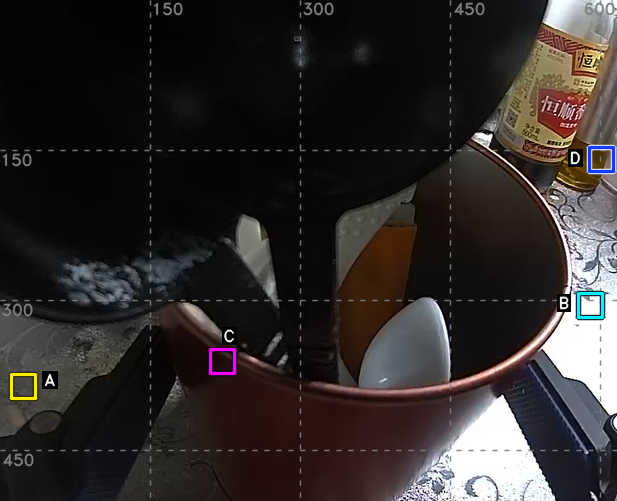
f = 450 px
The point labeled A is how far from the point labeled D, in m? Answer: 0.449 m
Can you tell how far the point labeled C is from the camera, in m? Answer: 0.071 m
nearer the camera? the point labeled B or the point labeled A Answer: The point labeled A
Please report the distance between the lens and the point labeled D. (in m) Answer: 0.329 m
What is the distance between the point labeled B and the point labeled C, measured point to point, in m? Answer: 0.267 m
